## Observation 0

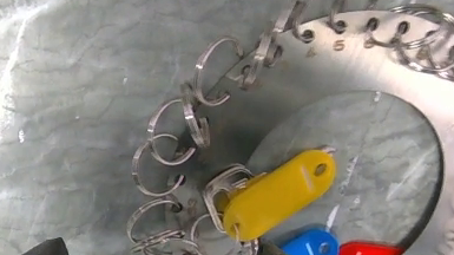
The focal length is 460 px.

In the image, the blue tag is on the right.
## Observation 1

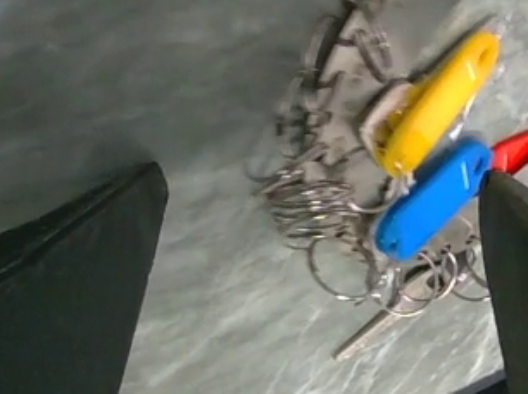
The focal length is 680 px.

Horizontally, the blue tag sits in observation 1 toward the right.
